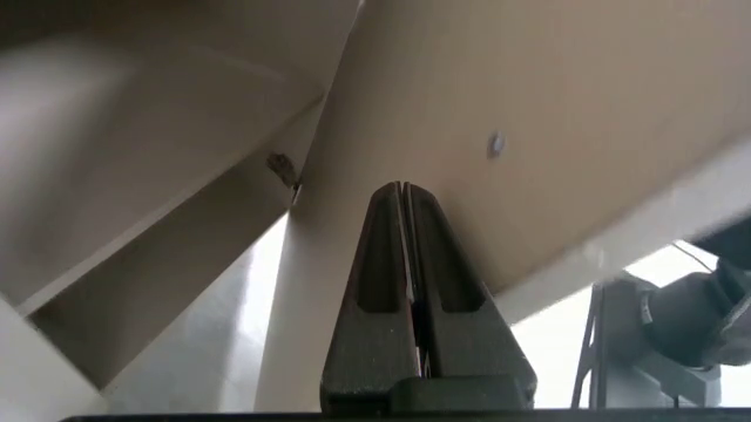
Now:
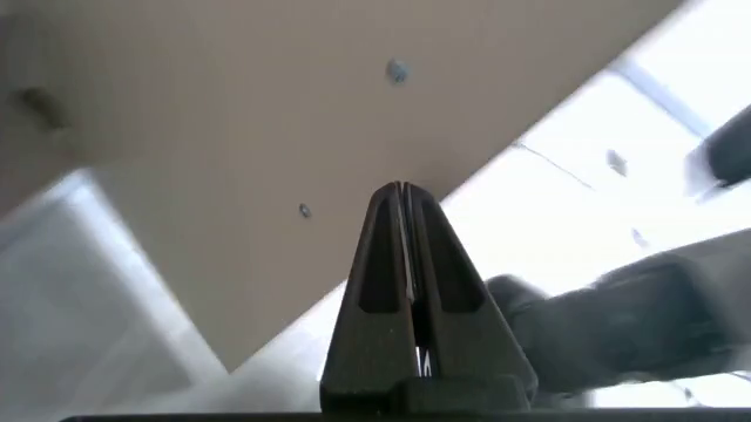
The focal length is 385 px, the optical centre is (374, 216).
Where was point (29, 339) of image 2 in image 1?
[210, 343]
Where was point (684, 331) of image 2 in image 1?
out of view
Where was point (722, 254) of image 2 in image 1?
out of view
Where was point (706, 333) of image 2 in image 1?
out of view
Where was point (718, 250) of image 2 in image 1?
out of view
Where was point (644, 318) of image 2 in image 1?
out of view
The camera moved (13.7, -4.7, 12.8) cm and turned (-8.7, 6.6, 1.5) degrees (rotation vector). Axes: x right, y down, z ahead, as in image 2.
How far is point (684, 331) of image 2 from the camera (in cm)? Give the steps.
In image 1: out of view, so can't triangulate
Depth by eye ~ 24.3 cm
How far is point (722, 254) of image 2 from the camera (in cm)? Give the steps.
In image 1: out of view, so can't triangulate
Depth by eye ~ 24.3 cm
